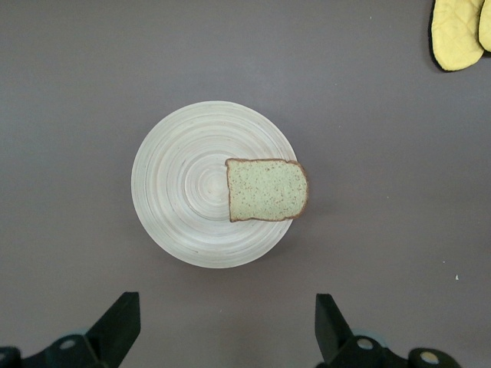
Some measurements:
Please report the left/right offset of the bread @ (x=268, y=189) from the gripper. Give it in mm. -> Taken left-right from the claw, the bread @ (x=268, y=189) is located 46 millimeters to the right.
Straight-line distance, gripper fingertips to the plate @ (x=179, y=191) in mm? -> Distance from the fingertips to the plate @ (x=179, y=191): 409 millimeters.
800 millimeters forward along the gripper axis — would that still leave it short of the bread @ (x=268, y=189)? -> No.
